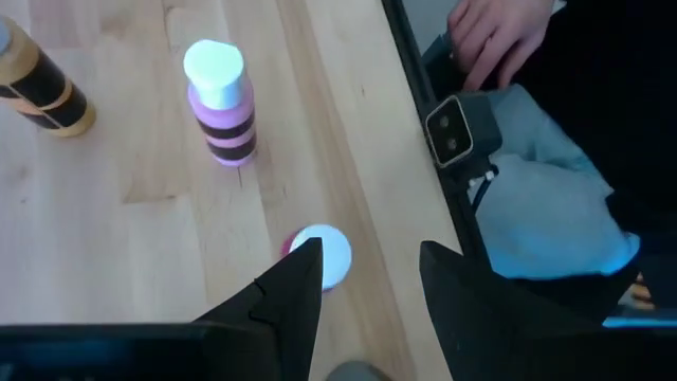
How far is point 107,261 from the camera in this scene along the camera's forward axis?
21.4 centimetres

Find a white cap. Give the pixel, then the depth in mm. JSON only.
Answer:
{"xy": [336, 254], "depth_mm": 147}

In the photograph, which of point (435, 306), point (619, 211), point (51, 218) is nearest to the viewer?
point (435, 306)

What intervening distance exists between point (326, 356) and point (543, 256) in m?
0.301

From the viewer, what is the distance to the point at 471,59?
0.387m

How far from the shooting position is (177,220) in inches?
9.02

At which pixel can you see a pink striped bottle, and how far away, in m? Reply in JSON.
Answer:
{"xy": [219, 103], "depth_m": 0.168}

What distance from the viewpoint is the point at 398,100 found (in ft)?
0.951

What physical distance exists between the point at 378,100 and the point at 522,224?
22.1 centimetres

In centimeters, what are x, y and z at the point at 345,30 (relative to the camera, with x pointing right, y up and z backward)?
(0.3, 14.2, -29.7)

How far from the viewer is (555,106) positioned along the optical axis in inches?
19.13

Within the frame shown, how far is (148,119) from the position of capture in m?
0.242

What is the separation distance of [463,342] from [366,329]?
17.1cm

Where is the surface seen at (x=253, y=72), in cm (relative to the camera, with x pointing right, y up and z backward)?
(-6.9, 9.5, -26.9)

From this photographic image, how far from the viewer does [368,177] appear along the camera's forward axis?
0.266 m

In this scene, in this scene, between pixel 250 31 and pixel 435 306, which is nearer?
pixel 435 306

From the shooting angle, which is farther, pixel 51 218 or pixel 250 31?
pixel 250 31

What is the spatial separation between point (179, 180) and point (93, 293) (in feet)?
0.282

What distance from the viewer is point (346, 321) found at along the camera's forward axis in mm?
235
